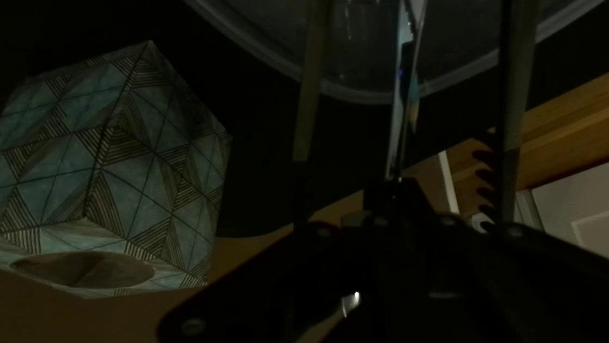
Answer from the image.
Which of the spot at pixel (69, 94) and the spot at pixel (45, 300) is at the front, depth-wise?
The spot at pixel (69, 94).

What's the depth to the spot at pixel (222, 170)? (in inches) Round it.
13 inches.

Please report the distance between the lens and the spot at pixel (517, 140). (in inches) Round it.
7 inches.

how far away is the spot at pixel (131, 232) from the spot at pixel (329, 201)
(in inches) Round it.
10 inches.

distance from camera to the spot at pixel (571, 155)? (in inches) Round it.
61 inches.

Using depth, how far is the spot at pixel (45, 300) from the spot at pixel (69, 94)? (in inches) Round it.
9 inches.

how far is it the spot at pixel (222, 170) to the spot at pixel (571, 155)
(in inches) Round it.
65 inches.

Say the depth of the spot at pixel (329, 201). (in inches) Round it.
17 inches.

